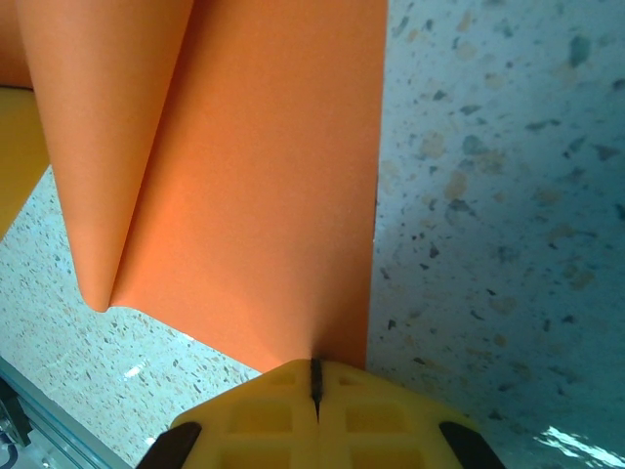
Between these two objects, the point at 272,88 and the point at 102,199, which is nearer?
the point at 272,88

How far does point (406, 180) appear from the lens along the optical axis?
63 mm

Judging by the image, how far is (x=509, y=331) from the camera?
0.063m

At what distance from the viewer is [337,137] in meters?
0.067

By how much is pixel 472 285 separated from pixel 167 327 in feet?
0.332

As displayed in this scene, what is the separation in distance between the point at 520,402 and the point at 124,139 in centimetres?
9.1

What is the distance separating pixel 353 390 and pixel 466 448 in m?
0.024

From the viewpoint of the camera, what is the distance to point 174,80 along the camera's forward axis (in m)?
0.081

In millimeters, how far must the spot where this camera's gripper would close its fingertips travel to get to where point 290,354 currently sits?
10

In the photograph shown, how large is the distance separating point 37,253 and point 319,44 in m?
0.166

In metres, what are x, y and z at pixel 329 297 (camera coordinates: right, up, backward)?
(0.003, -0.013, -0.082)

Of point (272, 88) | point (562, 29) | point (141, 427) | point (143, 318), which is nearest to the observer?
point (562, 29)

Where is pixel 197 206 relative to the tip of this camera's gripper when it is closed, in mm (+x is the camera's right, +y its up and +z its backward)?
(-30, 42, 0)

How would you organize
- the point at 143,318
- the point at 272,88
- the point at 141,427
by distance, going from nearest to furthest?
the point at 272,88, the point at 143,318, the point at 141,427

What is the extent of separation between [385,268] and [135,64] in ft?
0.189

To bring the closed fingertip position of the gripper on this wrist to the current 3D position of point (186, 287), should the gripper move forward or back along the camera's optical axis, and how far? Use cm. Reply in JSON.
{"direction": "forward", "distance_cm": 1.8}

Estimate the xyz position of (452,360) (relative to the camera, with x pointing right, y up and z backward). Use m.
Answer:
(0.026, -0.023, -0.071)

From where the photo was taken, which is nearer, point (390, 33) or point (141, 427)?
point (390, 33)

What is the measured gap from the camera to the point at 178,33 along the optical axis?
68mm

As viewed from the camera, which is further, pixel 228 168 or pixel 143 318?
pixel 143 318

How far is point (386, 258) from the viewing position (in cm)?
7.1

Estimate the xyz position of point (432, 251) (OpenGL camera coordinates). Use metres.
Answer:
(0.020, -0.002, -0.065)

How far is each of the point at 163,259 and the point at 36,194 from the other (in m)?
0.073

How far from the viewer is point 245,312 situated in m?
0.100

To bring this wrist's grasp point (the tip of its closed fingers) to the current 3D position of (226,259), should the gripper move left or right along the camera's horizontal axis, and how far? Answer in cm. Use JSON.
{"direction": "left", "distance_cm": 2.3}

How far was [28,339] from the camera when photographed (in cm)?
23.0

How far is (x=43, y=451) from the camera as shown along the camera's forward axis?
34.4 cm
